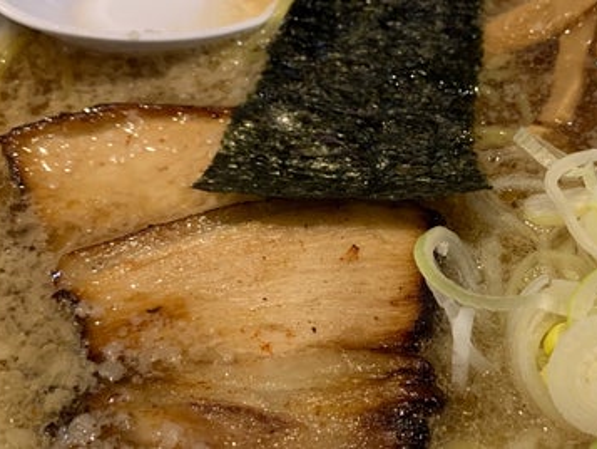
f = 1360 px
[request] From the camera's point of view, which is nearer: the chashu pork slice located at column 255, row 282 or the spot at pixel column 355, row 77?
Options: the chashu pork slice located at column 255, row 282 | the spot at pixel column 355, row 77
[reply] the chashu pork slice located at column 255, row 282
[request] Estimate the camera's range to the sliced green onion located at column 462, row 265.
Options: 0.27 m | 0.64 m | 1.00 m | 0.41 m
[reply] 0.27 m
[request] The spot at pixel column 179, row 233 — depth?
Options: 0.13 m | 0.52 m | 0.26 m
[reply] 0.26 m
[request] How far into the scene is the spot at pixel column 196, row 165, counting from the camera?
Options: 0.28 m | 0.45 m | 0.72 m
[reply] 0.28 m
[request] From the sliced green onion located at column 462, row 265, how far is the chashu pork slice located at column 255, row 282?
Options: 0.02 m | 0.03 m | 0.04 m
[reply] 0.04 m
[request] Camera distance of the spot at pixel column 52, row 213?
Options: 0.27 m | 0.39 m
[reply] 0.27 m
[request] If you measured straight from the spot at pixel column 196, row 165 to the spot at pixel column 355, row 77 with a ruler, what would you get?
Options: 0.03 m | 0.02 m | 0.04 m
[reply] 0.04 m
